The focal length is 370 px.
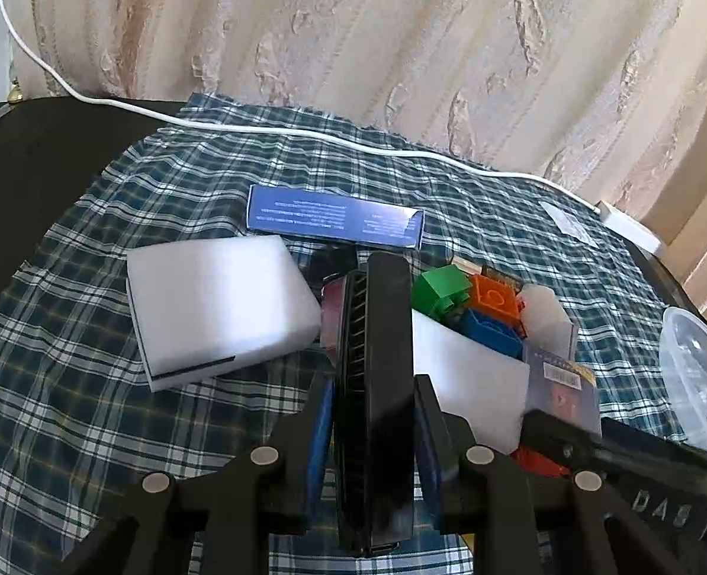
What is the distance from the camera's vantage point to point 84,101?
330mm

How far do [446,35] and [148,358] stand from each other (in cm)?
41.6

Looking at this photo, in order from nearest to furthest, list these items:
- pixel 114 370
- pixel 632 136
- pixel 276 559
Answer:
pixel 276 559 → pixel 114 370 → pixel 632 136

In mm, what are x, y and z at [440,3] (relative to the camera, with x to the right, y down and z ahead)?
(90, -306, 295)

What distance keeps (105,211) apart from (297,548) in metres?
0.235

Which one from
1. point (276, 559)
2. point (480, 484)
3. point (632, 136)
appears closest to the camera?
point (480, 484)

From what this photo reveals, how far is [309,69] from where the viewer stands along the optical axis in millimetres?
380

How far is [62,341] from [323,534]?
0.499 feet

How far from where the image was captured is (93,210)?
203mm

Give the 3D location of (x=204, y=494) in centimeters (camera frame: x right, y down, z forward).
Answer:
(-3.3, 4.5, 6.6)

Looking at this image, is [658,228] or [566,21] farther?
[658,228]

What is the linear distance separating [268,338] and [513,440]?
0.395 ft

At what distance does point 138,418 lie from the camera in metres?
0.128

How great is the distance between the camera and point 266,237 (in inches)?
7.56

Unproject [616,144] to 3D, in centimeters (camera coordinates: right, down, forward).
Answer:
(40.1, -22.2, 42.0)

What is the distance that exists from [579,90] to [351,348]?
1.569ft

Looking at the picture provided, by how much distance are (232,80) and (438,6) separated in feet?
0.851

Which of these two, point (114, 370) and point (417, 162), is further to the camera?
point (417, 162)

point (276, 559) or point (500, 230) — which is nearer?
point (276, 559)

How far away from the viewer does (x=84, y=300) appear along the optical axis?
159 millimetres

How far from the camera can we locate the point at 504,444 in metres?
0.142

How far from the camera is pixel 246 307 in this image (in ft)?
0.511

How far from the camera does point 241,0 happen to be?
30.3 cm
